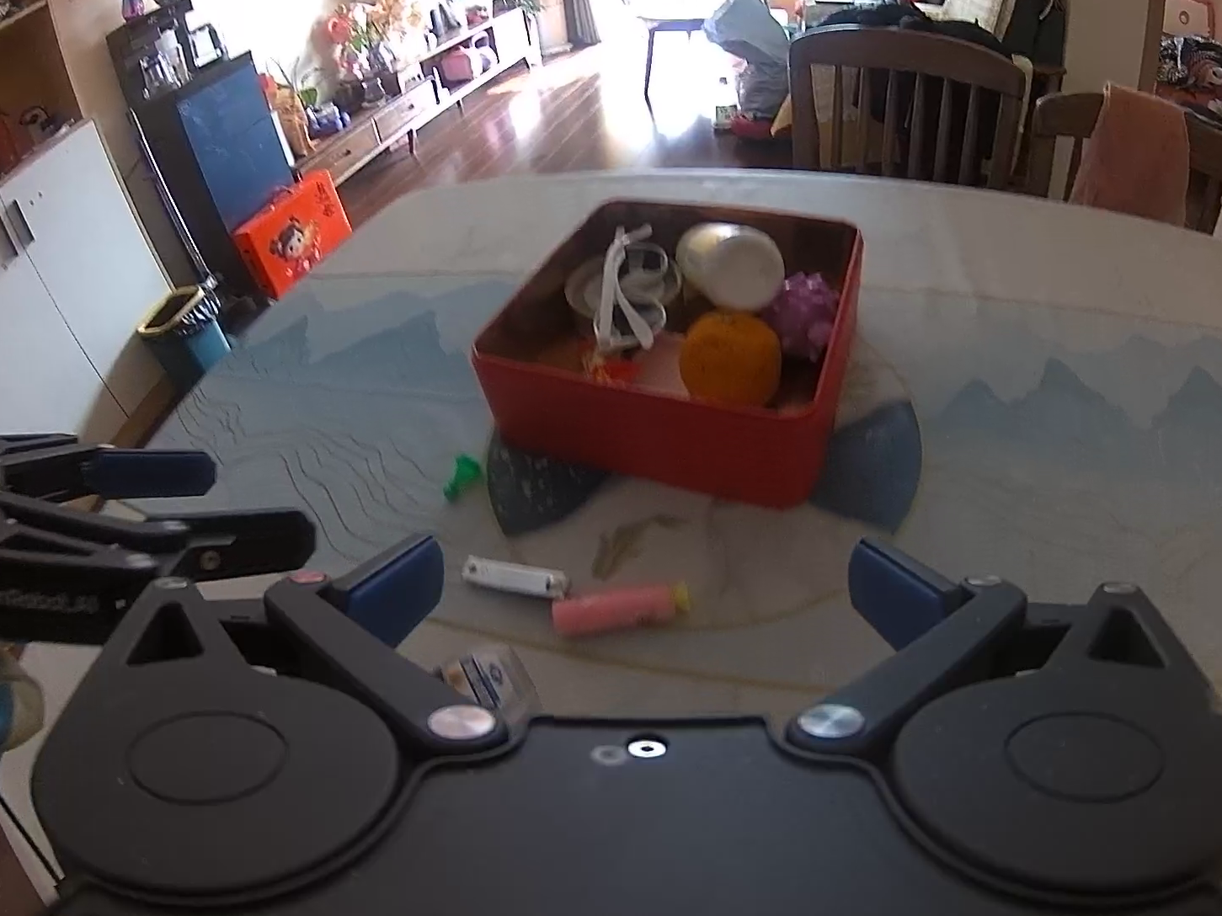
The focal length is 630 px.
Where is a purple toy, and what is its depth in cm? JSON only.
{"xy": [802, 311], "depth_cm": 33.0}
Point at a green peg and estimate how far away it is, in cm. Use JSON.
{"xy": [461, 477], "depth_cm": 32.6}
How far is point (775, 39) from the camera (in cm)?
209.6
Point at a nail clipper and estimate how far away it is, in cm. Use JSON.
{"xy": [514, 576], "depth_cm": 27.7}
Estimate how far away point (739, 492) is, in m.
0.299
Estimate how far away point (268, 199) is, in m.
1.956
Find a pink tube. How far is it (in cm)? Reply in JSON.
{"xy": [615, 606], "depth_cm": 25.1}
